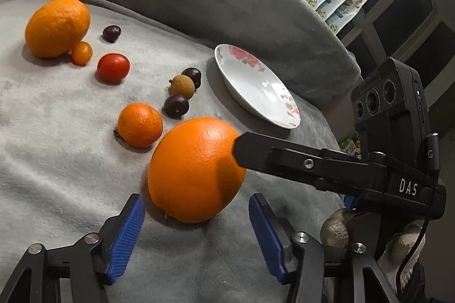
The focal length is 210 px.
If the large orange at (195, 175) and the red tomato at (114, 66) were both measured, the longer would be the large orange.
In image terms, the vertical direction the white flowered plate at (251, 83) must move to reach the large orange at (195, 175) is down.
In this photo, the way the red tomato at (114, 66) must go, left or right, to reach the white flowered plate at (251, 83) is right.
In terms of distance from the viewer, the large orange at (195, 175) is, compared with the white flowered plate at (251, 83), closer.
